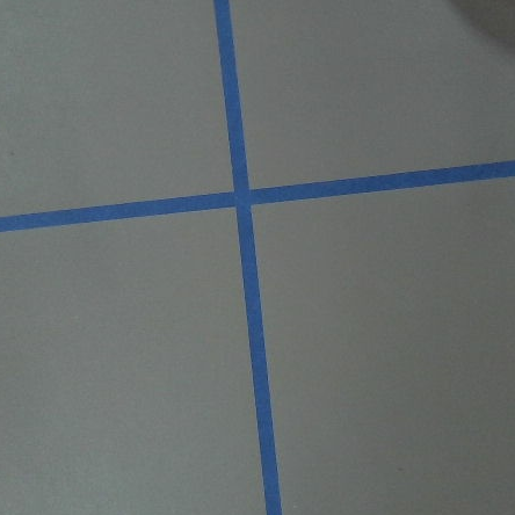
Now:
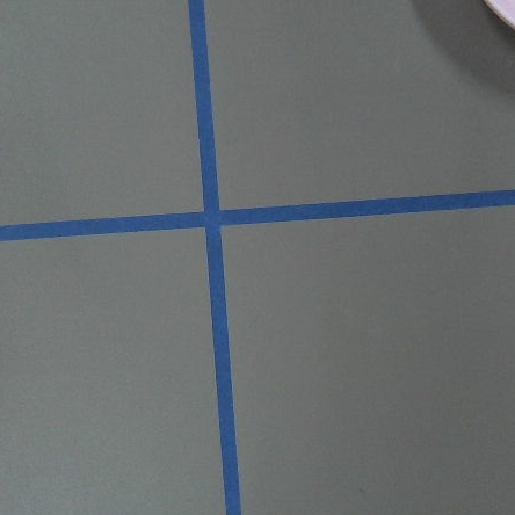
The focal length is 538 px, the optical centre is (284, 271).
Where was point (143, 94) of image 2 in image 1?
[171, 79]
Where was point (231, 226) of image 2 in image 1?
[261, 205]
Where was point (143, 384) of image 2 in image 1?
[178, 366]
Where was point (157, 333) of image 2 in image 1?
[190, 314]
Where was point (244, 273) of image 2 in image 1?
[275, 251]
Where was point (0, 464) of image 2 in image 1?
[40, 449]
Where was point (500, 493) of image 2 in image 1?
out of view
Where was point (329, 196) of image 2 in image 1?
[359, 171]
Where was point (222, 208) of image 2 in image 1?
[251, 187]
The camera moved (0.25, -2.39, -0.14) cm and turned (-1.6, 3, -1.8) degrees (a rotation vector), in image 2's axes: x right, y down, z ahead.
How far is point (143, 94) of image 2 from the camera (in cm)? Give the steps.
In image 1: (171, 79)
Lens distortion: small
With the camera's turn undone = (171, 79) rotated by (1.6, -3, 1.8) degrees = (146, 55)
Shift in y = 55 − 94 = -39 px
Pixels from centre = 55 − 271 = -216 px
Depth = (focal length × move down − pixels from centre × move ahead) ÷ shift = (538 × (-2.39) − (-216) × (-0.14)) ÷ (-39) = (-1285.82 − 30.24) ÷ (-39) = -1316.06 ÷ (-39) = 33.7 cm
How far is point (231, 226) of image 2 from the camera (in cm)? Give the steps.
In image 1: (261, 205)
Lens distortion: small
With the camera's turn undone = (261, 205) rotated by (1.6, -3, 1.8) degrees = (235, 188)
Shift in y = 188 − 226 = -38 px
Pixels from centre = 188 − 271 = -83 px
Depth = (focal length × move down − pixels from centre × move ahead) ÷ shift = (538 × (-2.39) − (-83) × (-0.14)) ÷ (-38) = (-1285.82 − 11.62) ÷ (-38) = -1297.44 ÷ (-38) = 34.1 cm
